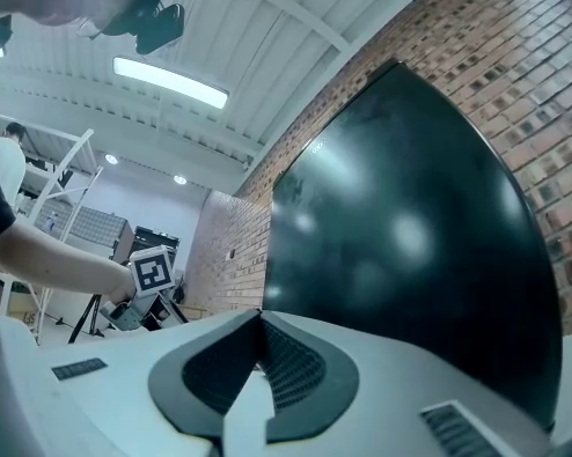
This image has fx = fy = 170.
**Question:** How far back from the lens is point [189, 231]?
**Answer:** 5.27 meters

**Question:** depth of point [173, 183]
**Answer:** 5.10 meters

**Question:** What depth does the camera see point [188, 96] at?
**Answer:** 1.52 meters

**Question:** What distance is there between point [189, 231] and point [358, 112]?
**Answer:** 6.03 meters

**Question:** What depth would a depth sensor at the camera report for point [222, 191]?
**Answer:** 2.53 meters

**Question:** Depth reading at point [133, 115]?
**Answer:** 1.56 meters

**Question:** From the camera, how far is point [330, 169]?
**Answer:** 0.27 meters

